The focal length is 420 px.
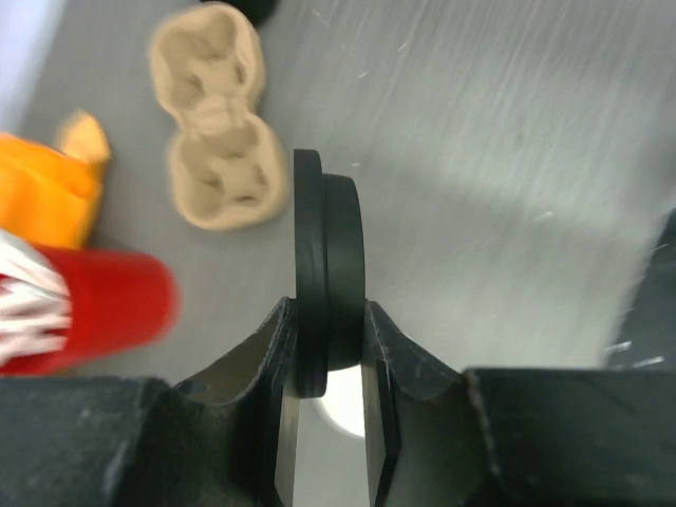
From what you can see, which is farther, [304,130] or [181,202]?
[304,130]

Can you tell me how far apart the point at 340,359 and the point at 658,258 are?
390 mm

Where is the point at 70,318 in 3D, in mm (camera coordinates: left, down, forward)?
(203, 47, 310)

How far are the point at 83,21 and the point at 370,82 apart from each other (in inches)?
14.12

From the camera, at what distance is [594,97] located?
0.394 meters

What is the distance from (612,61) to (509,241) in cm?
19.6

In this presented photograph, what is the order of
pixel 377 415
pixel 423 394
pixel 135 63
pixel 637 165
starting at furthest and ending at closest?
pixel 135 63, pixel 637 165, pixel 377 415, pixel 423 394

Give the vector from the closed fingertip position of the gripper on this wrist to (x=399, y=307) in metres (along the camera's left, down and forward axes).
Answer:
(-0.064, 0.034, 0.268)

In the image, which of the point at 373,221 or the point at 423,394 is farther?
the point at 373,221

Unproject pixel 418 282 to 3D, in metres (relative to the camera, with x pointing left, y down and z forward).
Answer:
(-0.080, 0.027, 0.415)

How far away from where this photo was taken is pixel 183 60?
42.3cm

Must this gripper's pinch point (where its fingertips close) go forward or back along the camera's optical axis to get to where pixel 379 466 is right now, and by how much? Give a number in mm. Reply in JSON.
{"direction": "back", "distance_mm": 64}

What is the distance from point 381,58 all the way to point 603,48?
8.37 inches

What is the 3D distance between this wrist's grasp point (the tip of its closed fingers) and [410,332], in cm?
28.2

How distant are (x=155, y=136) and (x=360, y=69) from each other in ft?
0.795

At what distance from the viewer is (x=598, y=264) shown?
387mm

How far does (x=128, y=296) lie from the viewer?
14.73 inches

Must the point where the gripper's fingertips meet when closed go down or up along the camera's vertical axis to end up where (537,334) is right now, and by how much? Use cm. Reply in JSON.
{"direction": "down", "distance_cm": 5.7}

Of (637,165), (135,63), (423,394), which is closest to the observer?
(423,394)

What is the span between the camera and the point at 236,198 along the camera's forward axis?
0.426 m

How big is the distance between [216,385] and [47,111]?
575mm

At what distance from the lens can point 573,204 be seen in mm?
393

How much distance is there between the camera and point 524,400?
33 millimetres

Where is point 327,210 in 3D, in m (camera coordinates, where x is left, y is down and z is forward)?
(0.003, -0.013, 0.124)

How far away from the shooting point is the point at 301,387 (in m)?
0.126

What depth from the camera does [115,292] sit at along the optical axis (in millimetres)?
360
